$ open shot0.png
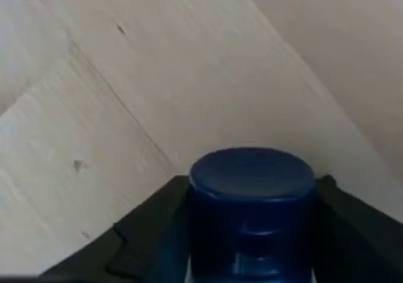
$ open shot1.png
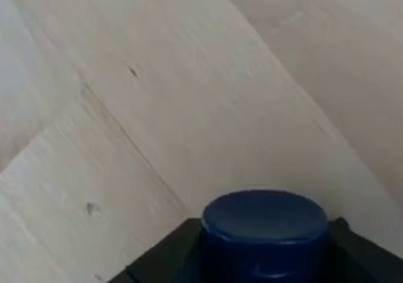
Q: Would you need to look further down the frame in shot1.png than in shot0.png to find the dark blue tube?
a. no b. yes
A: b
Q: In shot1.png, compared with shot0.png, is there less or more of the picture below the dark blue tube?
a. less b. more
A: a
